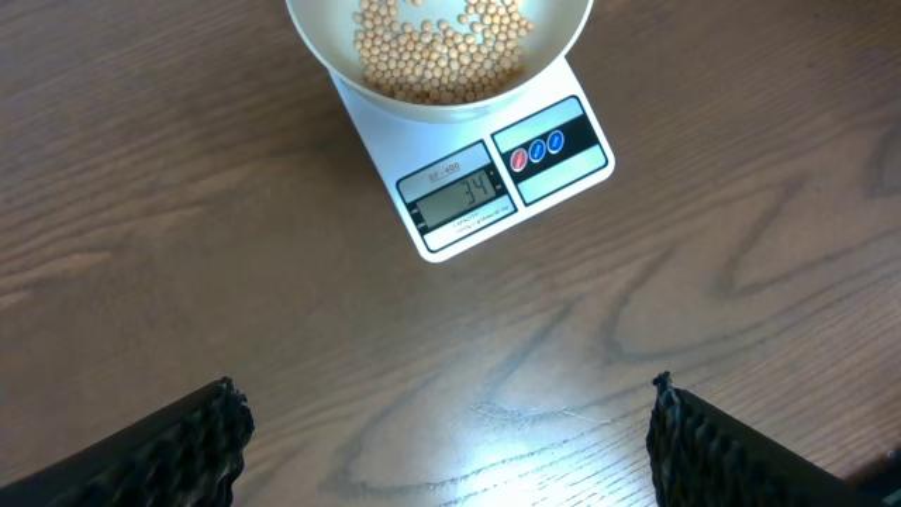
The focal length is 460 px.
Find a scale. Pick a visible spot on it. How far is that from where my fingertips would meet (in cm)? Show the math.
Where the fingertips would meet: at (449, 416), depth ≈ 9.5 cm
Scale: at (476, 173), depth ≈ 31.3 cm
Ahead = object depth − fingertip depth = 31.3 − 9.5 = 21.8 cm
Right of the fingertips ≈ 1.6 cm
Down from the fingertips ≈ -8.8 cm
Total distance = √(ahead² + right² + down²) = √(21.8² + 1.6² + (-8.8)²) = 23.6 cm
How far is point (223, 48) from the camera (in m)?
0.338
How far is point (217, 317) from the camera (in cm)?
31.9
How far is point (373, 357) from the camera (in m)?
0.319
